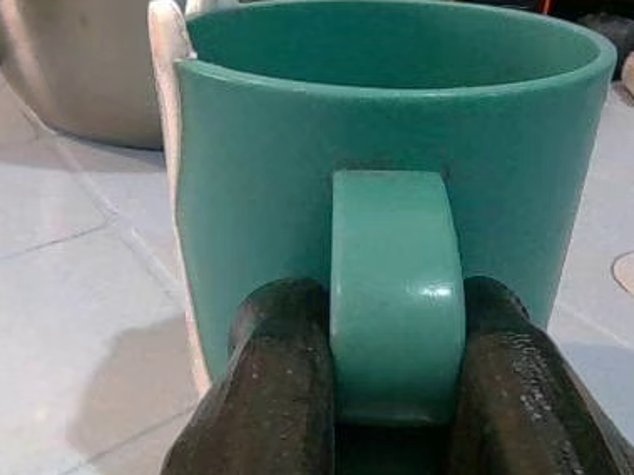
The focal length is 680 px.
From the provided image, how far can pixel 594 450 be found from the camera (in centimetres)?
6.1

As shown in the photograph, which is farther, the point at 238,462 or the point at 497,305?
the point at 497,305

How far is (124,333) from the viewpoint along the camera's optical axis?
194mm

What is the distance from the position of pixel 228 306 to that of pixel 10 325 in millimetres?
106

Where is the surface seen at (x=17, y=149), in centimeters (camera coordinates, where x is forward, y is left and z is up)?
(31.1, 13.8, 4.0)

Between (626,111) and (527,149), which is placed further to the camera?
(626,111)

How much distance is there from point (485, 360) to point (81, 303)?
0.534 ft

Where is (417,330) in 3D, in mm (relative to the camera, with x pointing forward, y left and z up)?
(73, -11, -10)

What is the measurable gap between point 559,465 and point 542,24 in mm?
112

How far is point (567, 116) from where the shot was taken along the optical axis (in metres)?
0.103

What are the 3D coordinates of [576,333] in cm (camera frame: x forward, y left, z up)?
(21.2, -8.1, -3.0)

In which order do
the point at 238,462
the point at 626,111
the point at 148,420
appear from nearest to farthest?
the point at 238,462 → the point at 148,420 → the point at 626,111

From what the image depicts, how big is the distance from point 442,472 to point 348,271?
0.086ft

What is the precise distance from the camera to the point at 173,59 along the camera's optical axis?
107mm

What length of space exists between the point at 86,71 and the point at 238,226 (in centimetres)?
22.3

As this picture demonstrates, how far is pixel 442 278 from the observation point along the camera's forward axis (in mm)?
76

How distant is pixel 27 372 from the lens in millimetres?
177

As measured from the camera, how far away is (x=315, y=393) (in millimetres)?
66

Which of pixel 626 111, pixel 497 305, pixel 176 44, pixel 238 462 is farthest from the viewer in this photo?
pixel 626 111

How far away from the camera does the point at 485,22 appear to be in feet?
0.527

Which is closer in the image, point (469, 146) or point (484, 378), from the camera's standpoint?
point (484, 378)

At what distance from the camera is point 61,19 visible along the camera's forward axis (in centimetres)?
28.3
